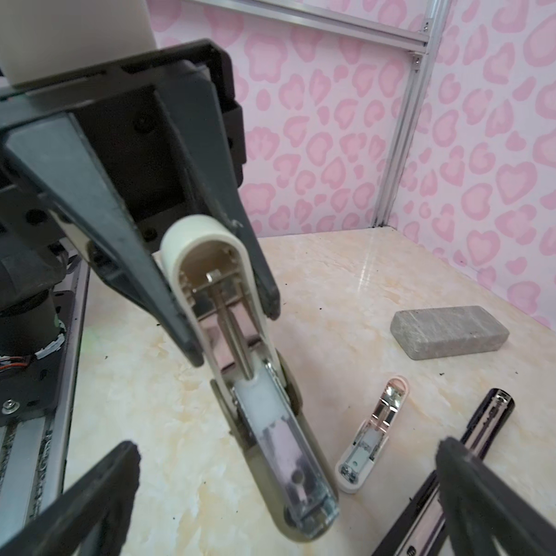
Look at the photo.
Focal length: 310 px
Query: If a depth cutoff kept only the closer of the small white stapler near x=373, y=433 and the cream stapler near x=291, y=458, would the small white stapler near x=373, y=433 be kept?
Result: no
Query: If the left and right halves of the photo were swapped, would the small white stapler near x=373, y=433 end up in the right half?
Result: no
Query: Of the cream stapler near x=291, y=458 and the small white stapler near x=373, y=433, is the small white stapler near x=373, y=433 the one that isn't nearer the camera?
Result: yes
